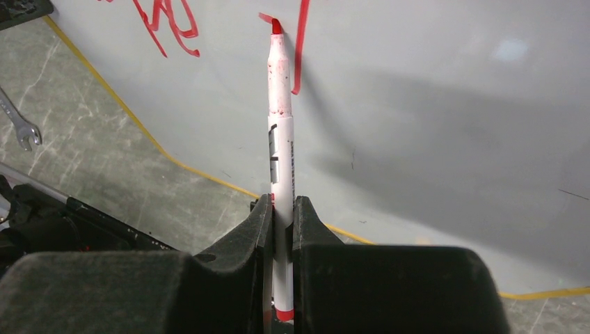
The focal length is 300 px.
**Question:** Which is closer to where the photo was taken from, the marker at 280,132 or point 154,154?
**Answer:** Closer: the marker at 280,132

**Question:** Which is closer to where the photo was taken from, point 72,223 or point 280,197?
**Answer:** Closer: point 280,197

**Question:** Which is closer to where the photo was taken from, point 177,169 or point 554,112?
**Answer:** Closer: point 554,112

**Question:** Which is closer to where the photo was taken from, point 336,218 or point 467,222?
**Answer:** Closer: point 467,222

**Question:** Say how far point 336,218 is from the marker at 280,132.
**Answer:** ~6.4 inches

